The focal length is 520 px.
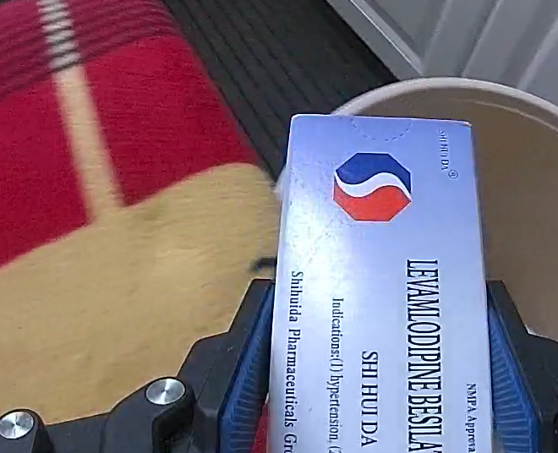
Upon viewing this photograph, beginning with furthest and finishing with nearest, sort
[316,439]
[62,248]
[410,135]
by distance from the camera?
[62,248]
[410,135]
[316,439]

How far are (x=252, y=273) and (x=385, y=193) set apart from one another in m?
0.07

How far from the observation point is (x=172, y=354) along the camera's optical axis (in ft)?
0.52

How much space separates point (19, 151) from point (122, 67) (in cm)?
5.8

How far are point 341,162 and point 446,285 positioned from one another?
0.118ft

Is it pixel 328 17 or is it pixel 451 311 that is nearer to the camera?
pixel 451 311

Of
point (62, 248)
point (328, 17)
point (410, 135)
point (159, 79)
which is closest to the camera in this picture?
point (410, 135)

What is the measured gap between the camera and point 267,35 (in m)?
0.94

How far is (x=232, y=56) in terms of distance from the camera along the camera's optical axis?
91.5cm

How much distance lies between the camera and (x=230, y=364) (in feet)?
0.31

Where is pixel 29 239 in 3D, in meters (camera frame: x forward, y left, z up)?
(0.174, 0.091, -0.007)

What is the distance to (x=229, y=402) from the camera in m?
0.09

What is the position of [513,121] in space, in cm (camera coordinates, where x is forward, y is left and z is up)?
(32.6, -15.9, 7.1)

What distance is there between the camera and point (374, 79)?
90.1 centimetres

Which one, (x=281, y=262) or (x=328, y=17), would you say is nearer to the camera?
(x=281, y=262)

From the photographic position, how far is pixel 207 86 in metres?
0.22

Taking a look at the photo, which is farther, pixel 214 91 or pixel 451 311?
pixel 214 91

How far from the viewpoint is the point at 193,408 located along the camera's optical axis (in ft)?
0.28

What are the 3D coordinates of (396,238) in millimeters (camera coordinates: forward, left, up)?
(108, -25, -3)

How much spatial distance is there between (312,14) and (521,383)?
997 millimetres

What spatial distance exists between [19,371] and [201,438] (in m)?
0.10

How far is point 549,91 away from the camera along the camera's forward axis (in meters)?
0.57

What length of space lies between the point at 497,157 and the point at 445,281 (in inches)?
11.22
